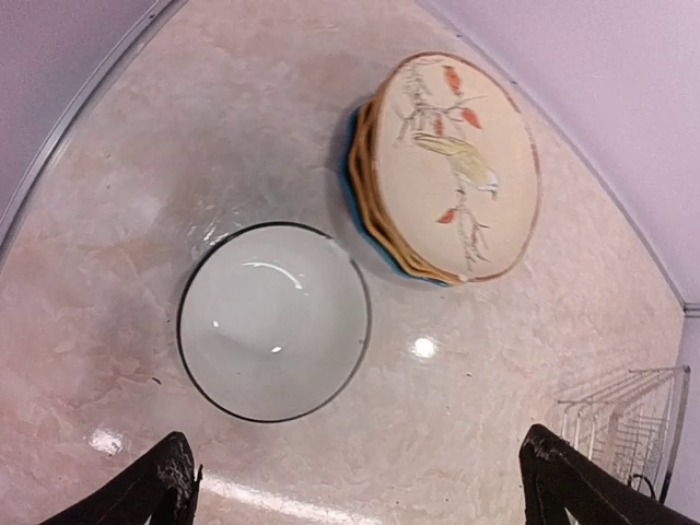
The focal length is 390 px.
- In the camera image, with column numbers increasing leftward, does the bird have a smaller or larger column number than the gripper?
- smaller
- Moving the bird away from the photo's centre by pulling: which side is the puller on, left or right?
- right
